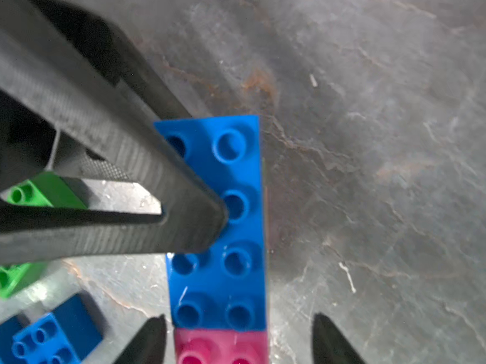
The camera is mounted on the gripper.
- Suppose a gust pushed the pink square brick seen at [220, 357] rightward in the camera's view. Would that bring it nearer to the green brick seen at [40, 191] side to side?
- no
- Is the x-value of the green brick seen at [40, 191] larger than that of the square blue brick seen at [218, 280] in the image?
- no
- If a point cloud filter discards everything beyond a cutoff distance, which of the green brick seen at [40, 191] or the square blue brick seen at [218, 280] could survive while the other is cut?
- the square blue brick
- Is the sign of range_to(the square blue brick seen at [218, 280]) minus range_to(the green brick seen at [40, 191]) negative or positive?
- negative
